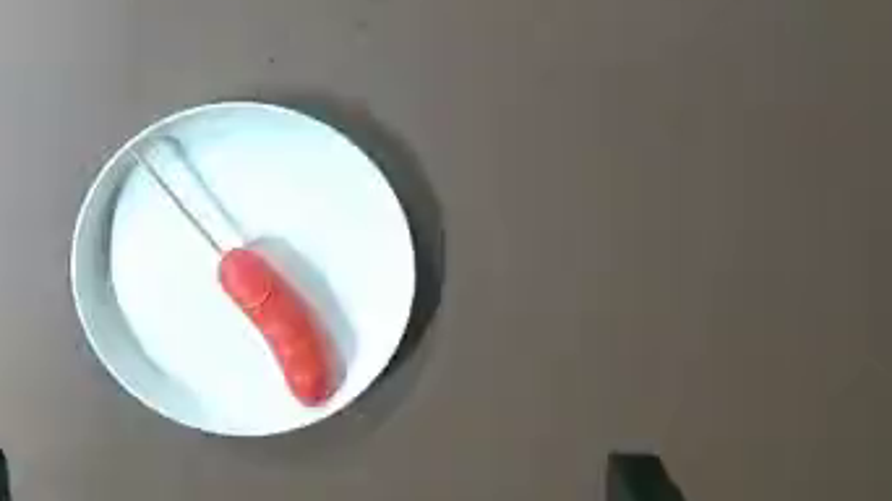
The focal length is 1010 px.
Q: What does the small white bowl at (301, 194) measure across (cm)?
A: Approx. 18.4cm.
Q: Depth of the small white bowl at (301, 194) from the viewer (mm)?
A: Approx. 544mm.
